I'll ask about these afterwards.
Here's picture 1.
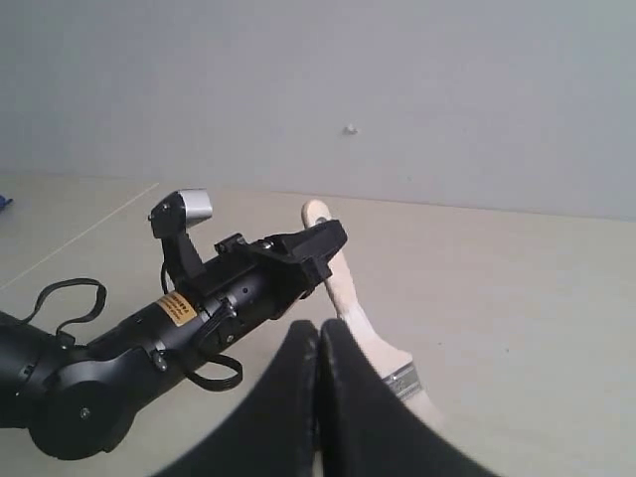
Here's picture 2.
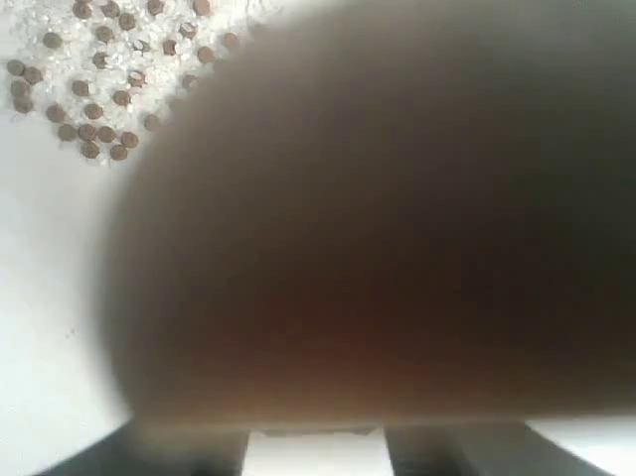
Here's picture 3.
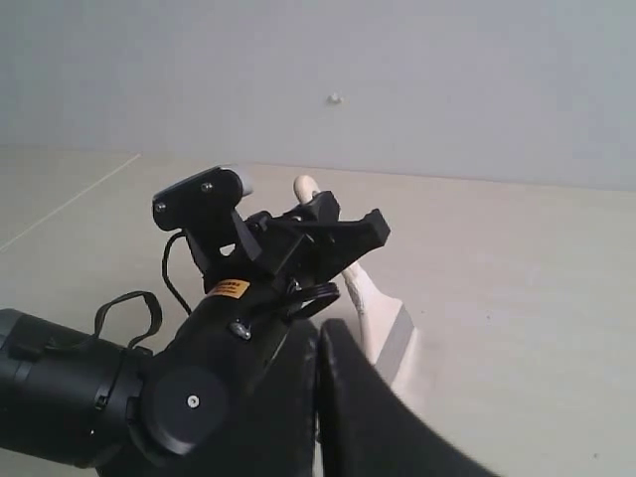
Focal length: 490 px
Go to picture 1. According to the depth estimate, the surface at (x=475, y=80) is six hundred seven millimetres from the camera.
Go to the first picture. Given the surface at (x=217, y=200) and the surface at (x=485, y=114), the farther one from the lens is the surface at (x=217, y=200).
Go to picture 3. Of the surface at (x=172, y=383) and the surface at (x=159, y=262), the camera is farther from the surface at (x=159, y=262).
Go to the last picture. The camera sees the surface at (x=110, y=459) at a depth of two hundred forty-four millimetres.
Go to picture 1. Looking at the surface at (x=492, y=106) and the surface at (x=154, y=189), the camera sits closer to the surface at (x=492, y=106).
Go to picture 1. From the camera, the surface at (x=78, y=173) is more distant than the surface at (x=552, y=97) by five hundred forty-three millimetres.
